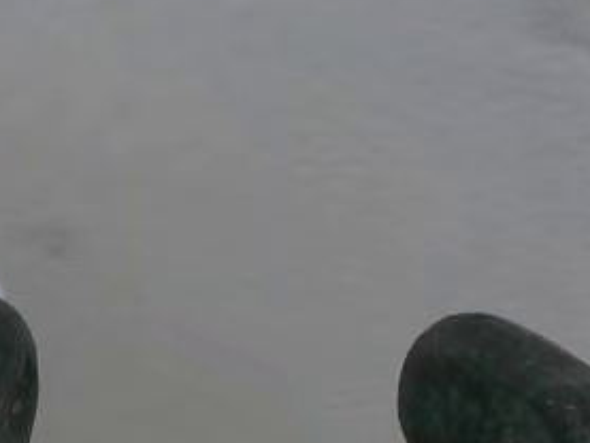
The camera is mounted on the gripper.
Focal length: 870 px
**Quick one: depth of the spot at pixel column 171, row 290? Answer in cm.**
Approximately 40.2 centimeters

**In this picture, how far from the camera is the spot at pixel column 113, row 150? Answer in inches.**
Approximately 15.3 inches

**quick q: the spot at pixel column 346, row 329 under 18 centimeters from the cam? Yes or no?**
No

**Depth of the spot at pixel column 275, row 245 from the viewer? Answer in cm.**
Approximately 38.2 centimeters

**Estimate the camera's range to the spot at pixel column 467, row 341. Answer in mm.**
Approximately 96 millimeters

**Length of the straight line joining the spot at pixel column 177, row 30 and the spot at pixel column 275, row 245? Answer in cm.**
Approximately 10.1 centimeters

